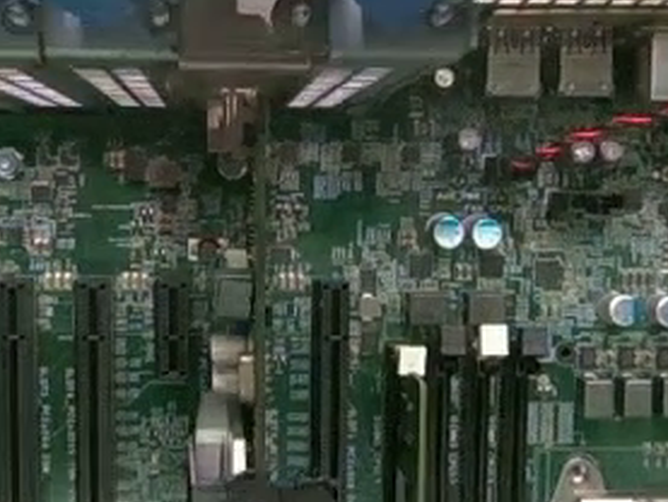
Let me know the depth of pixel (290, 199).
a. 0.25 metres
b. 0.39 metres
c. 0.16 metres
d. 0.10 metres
a. 0.25 metres
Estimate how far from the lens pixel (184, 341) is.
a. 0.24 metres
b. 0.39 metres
a. 0.24 metres
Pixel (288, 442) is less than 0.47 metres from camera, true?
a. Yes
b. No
a. Yes
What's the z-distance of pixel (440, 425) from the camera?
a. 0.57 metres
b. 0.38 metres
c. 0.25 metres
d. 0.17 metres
c. 0.25 metres
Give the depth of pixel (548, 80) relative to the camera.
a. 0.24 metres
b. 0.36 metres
a. 0.24 metres
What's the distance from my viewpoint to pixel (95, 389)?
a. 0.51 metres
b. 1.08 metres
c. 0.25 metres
c. 0.25 metres
